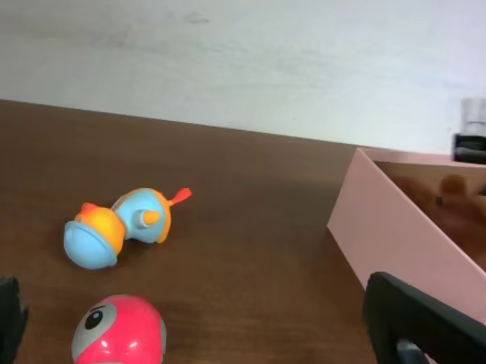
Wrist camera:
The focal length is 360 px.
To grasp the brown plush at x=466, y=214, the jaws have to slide right.
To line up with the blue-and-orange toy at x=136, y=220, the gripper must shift left.
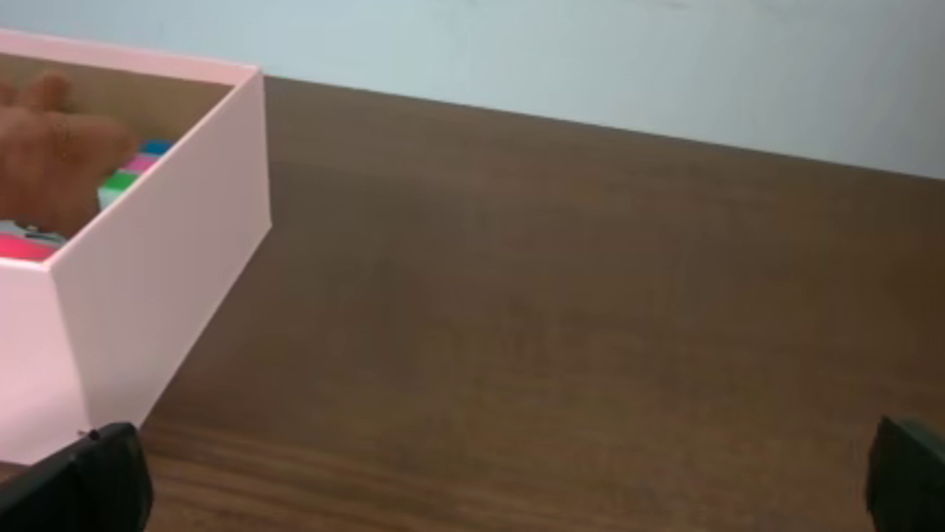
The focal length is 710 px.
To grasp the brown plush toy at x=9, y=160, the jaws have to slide left.
